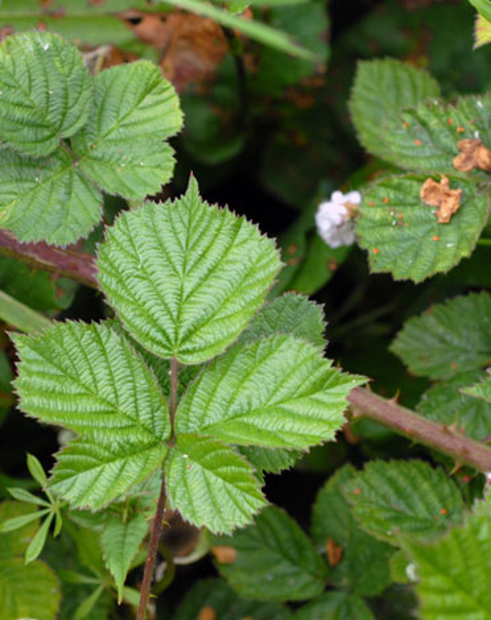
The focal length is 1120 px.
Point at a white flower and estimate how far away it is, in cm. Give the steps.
Location: (338, 218)
Endpoints: (330, 246), (349, 191)
Span in pixels = √((349 − 330)² + (246 − 191)²) = 58 px
Physical span ≈ 2.3 cm
Depth = focal length × physical span / span in pixels = 1120 × 2.3 / 58 = 44.4 cm
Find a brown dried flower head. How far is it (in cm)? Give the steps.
Location: (441, 198)
Endpoints: (428, 178), (452, 215)
Span in pixels = √((452 − 428)² + (215 − 178)²) = 44 px
Physical span ≈ 1.6 cm
Depth = focal length × physical span / span in pixels = 1120 × 1.6 / 44 = 40.7 cm
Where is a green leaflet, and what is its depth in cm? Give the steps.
Location: (185, 276)
Endpoints: (98, 264), (269, 285)
Span in pixels = √((269 − 98)² + (285 − 264)²) = 172 px
Physical span ≈ 5.3 cm
Depth = focal length × physical span / span in pixels = 1120 × 5.3 / 172 = 34.5 cm
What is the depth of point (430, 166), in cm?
41.6
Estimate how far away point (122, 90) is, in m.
0.403
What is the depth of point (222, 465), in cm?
33.1
